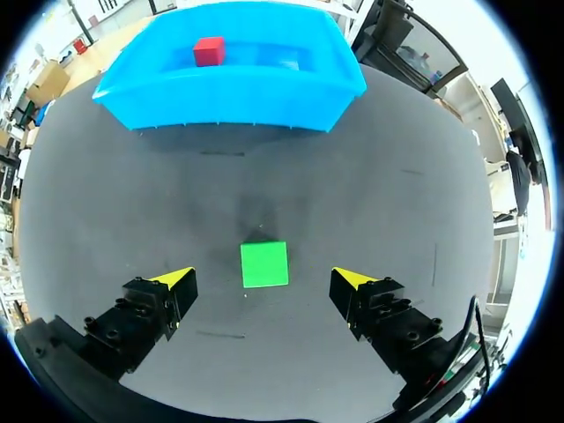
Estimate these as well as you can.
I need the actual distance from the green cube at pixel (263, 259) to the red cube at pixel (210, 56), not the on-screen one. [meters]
They're about 0.215 m apart.
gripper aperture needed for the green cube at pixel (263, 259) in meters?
That'd be about 0.029 m.
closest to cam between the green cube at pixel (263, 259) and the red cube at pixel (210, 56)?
The green cube is closer to the camera.
